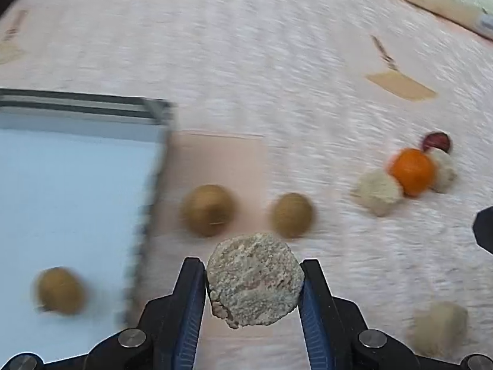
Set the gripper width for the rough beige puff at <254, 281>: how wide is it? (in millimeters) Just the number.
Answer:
29
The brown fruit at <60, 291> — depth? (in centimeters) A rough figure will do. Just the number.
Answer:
15
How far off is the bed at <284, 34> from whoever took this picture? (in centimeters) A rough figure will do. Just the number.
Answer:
34
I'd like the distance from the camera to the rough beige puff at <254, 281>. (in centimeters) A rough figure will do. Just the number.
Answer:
10
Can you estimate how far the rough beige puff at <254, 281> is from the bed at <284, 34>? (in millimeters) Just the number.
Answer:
292
